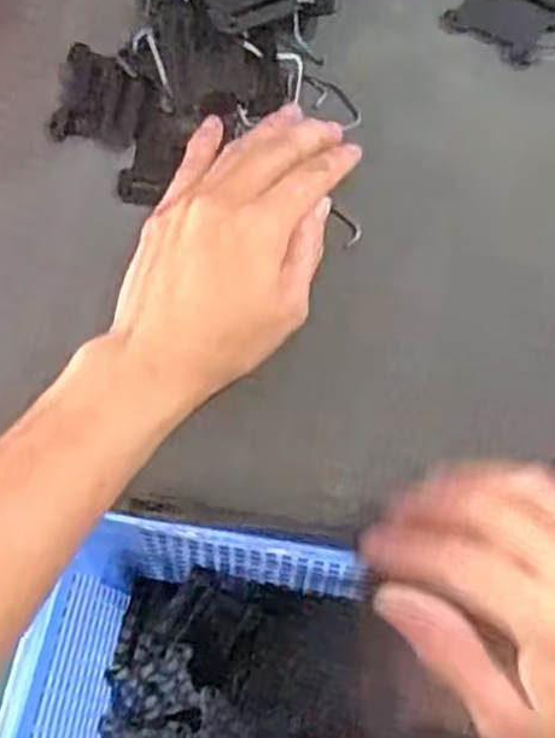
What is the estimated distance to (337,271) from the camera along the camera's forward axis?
0.388 meters

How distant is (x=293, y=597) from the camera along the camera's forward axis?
1.479 feet

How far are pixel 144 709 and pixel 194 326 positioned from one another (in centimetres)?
22.6

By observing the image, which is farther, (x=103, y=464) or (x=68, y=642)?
(x=68, y=642)

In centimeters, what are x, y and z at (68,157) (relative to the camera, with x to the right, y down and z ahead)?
(-10.2, -10.3, 41.7)

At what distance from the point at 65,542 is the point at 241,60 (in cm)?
23.5

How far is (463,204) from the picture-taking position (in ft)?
1.290

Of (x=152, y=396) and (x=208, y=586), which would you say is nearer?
(x=152, y=396)

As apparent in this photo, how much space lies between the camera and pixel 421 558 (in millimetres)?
319

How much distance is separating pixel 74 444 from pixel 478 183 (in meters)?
0.216

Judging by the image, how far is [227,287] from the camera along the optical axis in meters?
0.343

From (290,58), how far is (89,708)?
34.1cm

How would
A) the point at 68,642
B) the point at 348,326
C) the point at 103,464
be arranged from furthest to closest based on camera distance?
1. the point at 68,642
2. the point at 348,326
3. the point at 103,464

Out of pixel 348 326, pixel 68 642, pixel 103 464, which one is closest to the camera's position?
pixel 103 464

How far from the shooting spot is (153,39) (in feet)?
1.305

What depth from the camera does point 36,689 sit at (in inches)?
15.52

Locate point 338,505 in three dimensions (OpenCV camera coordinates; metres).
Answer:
(0.025, 0.056, 0.358)

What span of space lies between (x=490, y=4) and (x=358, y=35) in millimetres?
69

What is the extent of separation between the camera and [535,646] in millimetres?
291

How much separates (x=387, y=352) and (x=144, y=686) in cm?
22.3

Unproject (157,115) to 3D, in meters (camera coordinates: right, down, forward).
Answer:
(-0.058, -0.122, 0.411)

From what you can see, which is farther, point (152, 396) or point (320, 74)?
point (320, 74)

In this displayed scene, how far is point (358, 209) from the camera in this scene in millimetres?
400
